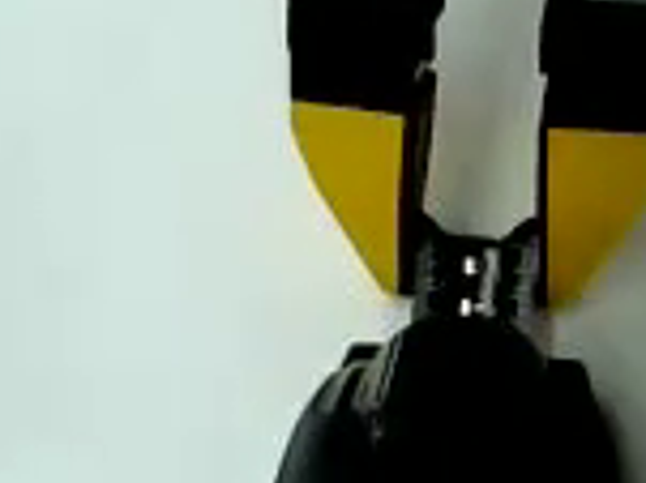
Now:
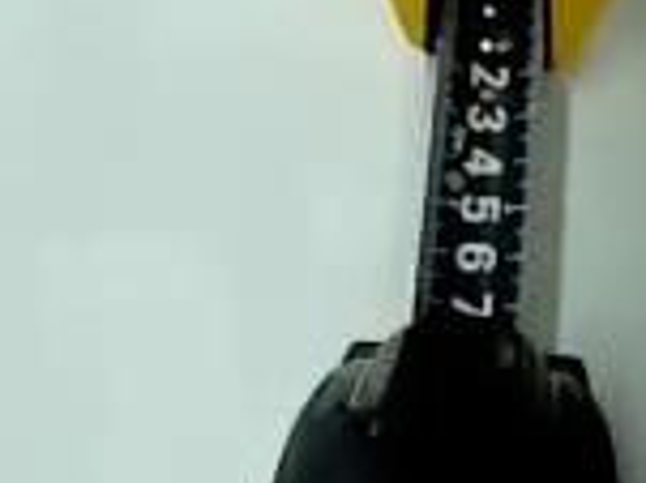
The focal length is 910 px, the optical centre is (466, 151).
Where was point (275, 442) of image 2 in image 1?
[275, 445]
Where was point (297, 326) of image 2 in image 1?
[282, 339]
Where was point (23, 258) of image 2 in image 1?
[4, 280]
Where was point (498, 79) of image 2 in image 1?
moved
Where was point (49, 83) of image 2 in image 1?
[23, 101]
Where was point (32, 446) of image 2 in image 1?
[22, 470]
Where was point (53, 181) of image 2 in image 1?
[31, 200]
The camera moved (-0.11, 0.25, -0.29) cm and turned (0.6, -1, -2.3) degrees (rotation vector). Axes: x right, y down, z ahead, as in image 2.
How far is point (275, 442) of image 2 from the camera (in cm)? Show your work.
Same point in image 1: (275, 445)
Lens distortion: too large to triangulate
Depth by eye ≈ 17.8 cm
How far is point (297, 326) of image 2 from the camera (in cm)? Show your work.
Same point in image 1: (282, 339)
Lens distortion: small
With the camera's turn undone = (282, 339) rotated by (-0.6, 1, 2.3) degrees = (291, 341)
Disparity in y = 341 − 326 = 15 px
Pixels from centre = 341 − 151 = 190 px
Depth = (focal length × move down − pixels from centre × move ahead) ÷ disparity = (910 × 0.25 − 190 × (-0.29)) ÷ 15 = (227.5 − (-55.1)) ÷ 15 = 282.6 ÷ 15 = 18.8 cm
